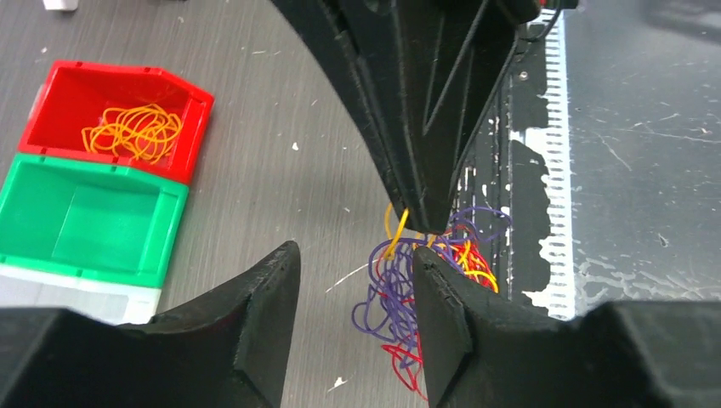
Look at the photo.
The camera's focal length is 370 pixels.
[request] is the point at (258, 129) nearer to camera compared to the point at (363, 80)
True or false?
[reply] false
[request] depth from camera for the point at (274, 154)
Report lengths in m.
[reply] about 0.465 metres
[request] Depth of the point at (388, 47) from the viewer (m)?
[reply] about 0.101 metres
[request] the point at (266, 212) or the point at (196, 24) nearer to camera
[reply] the point at (266, 212)
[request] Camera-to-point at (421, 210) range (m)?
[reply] about 0.125 metres
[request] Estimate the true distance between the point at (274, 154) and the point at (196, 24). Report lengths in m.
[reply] about 0.242 metres
